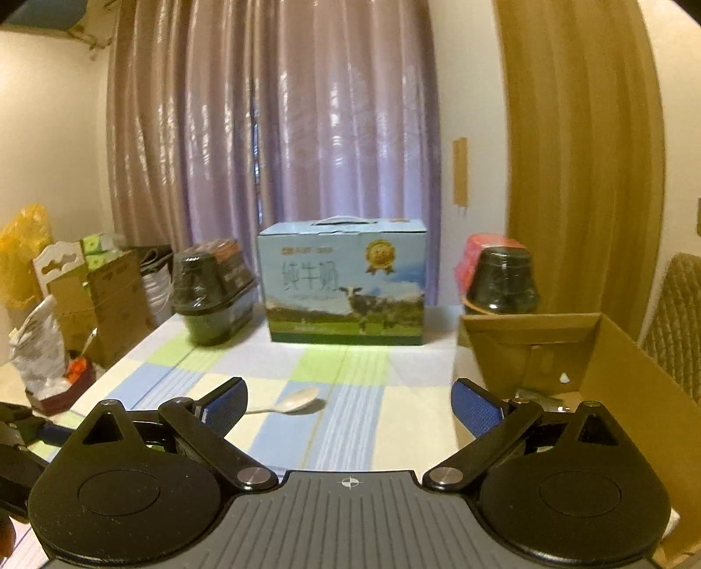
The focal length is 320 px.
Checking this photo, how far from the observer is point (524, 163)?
565mm

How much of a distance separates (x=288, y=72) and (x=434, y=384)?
144.5 cm

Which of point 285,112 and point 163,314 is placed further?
point 163,314

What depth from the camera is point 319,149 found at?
1.360 meters

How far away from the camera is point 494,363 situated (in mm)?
382

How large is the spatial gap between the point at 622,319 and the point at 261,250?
2.999 feet

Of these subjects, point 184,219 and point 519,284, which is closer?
point 519,284

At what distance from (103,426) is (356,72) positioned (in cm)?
154.6

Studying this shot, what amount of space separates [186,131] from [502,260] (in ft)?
5.164

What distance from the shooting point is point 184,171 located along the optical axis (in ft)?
4.623

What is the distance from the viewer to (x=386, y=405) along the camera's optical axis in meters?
0.421

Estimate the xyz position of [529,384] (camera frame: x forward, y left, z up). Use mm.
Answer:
(387, -244, -109)

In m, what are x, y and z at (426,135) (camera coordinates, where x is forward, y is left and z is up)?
(1.258, -0.336, 0.720)

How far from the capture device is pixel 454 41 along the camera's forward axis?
2.590ft

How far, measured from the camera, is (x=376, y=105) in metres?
1.244

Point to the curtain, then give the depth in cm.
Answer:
[272, 145], 134.3 cm

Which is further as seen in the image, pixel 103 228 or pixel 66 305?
pixel 103 228

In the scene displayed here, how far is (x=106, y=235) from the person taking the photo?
44.91 inches
